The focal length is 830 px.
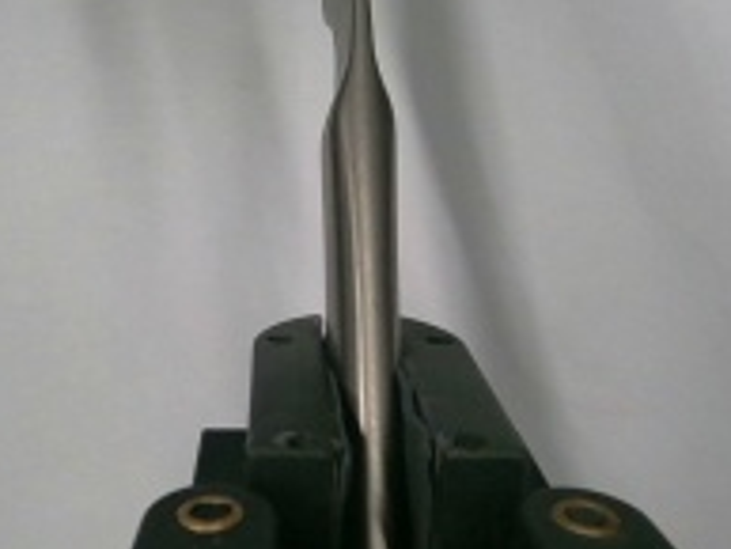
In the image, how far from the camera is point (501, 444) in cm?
7.5

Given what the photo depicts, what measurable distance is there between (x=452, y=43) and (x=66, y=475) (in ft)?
0.37

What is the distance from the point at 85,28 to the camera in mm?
179

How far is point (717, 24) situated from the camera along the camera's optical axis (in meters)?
0.17

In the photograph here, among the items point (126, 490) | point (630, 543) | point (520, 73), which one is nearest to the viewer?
point (630, 543)

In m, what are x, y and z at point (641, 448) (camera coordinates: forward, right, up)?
(0.140, 0.045, -0.029)

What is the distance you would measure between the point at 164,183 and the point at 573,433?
9.0 cm

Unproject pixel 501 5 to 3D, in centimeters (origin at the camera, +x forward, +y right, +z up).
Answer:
(17.6, 2.7, 5.5)

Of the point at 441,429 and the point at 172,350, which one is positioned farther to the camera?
the point at 172,350

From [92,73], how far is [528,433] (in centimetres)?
11.5

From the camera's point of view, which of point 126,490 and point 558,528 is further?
point 126,490

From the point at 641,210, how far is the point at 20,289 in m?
0.12

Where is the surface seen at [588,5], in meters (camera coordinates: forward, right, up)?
(0.175, 0.044, 0.054)

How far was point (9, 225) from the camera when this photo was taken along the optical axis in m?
0.16

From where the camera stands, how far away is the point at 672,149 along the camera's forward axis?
16.2 centimetres

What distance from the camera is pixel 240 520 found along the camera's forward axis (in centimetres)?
6.6

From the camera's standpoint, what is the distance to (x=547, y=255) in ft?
0.51

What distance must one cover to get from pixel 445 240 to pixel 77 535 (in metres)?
0.09

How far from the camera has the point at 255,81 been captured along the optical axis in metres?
0.17

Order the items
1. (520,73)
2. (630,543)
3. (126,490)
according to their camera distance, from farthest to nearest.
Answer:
(520,73)
(126,490)
(630,543)

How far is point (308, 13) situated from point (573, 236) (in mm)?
73

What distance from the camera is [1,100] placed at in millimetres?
172
